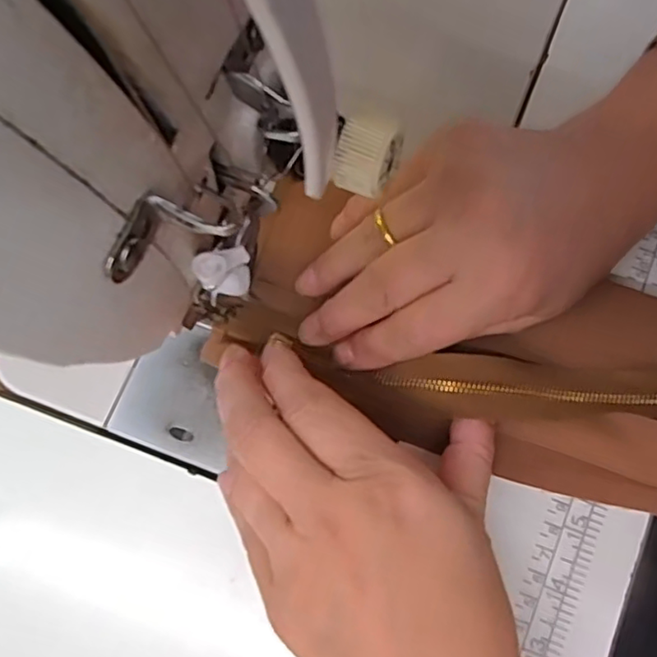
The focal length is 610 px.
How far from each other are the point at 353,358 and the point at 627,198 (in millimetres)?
126

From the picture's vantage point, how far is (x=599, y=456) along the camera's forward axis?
237 mm

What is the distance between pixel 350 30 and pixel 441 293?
0.493 ft

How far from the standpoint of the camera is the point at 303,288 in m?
0.273

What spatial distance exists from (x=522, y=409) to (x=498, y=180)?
0.304 feet

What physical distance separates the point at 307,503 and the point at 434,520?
0.139 feet

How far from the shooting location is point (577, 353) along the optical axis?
0.255m

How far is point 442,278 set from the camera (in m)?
0.220

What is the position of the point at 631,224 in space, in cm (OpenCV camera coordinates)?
(11.9, -4.1, 22.4)

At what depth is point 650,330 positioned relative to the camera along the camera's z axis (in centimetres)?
24.8

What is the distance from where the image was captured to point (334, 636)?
0.657 feet

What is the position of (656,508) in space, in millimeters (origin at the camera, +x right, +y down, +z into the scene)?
(128, 71, 219)

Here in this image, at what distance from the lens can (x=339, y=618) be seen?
199 millimetres

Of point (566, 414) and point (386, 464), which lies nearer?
point (386, 464)

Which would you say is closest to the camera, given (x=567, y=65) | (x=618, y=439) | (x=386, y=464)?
(x=386, y=464)

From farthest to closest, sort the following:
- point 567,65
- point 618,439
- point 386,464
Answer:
point 567,65, point 618,439, point 386,464

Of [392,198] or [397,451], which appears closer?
[397,451]

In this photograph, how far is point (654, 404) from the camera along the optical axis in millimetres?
241

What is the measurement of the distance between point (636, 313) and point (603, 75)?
0.408ft

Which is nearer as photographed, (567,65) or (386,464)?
(386,464)

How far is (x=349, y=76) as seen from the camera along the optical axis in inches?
12.03

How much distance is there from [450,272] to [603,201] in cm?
6.4

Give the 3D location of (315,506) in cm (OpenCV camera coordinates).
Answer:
(-0.3, 5.9, 20.4)
